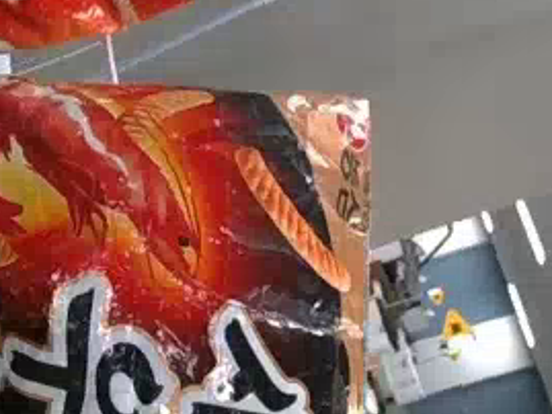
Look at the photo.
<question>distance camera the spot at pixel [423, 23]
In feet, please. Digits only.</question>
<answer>4.8</answer>
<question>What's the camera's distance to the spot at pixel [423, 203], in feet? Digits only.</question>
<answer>6.1</answer>
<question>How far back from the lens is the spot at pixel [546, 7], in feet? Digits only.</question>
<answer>4.6</answer>
